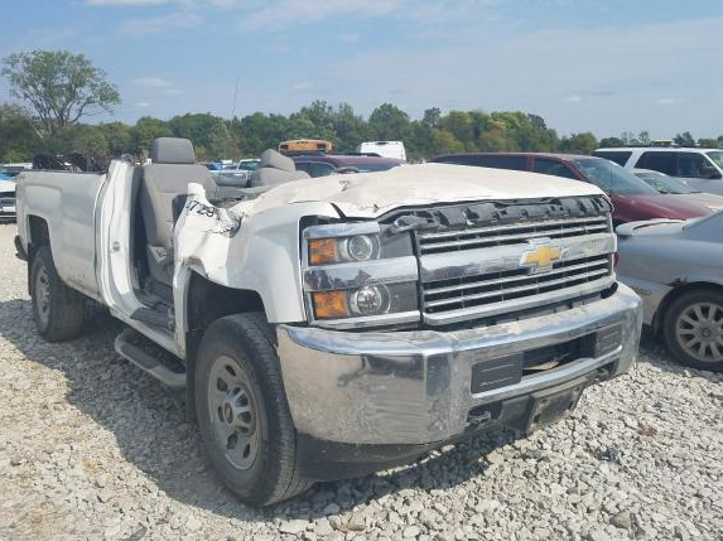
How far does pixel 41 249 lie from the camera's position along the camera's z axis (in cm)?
594

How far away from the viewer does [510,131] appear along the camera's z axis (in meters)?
65.0

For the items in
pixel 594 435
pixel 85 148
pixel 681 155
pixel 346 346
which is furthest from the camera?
pixel 681 155

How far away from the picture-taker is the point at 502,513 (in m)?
3.22

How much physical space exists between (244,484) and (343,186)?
58.7 inches

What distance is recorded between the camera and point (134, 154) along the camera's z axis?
5.17m

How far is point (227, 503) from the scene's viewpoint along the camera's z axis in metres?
3.32

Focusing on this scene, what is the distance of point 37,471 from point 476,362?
8.38 ft

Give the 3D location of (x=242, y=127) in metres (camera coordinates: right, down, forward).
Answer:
(-9.45, -11.35, 54.14)

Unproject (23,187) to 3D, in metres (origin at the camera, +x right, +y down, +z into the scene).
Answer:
(-3.11, -0.77, 6.21)

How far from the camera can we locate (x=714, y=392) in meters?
4.83

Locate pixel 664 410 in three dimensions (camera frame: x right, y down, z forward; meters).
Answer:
(1.98, 0.91, 4.47)

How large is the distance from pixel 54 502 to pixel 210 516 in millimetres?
833

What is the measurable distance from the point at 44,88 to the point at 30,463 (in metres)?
79.3

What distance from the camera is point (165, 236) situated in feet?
15.8

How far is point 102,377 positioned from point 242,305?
225cm

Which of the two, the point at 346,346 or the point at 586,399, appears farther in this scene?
the point at 586,399

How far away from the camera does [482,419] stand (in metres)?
2.80

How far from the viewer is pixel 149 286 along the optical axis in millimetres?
4916

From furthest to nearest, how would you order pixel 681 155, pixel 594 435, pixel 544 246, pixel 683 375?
pixel 681 155, pixel 683 375, pixel 594 435, pixel 544 246

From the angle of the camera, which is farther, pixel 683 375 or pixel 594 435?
pixel 683 375

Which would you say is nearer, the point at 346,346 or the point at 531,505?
the point at 346,346

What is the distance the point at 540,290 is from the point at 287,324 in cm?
123
